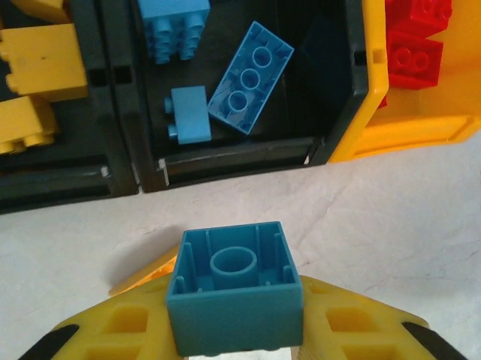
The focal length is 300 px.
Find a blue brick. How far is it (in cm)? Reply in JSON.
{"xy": [263, 55], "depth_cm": 18.9}
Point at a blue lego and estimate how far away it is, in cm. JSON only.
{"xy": [216, 296], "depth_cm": 6.9}
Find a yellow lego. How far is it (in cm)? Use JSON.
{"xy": [27, 119], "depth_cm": 15.2}
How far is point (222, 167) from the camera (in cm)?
17.4
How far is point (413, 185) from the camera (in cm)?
25.5
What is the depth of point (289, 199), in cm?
22.9
